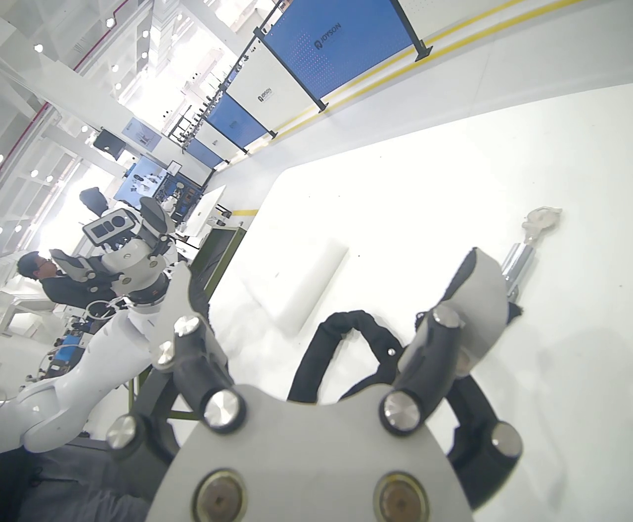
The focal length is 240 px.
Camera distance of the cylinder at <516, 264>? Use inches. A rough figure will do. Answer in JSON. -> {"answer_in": 9}
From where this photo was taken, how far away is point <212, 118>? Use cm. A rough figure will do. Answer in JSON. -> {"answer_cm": 471}
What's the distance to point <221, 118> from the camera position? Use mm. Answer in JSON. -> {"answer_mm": 4612}
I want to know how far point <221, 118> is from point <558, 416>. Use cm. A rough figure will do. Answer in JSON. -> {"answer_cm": 564}
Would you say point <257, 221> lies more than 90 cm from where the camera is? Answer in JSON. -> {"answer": false}
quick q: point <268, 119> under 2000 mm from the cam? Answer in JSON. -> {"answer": false}
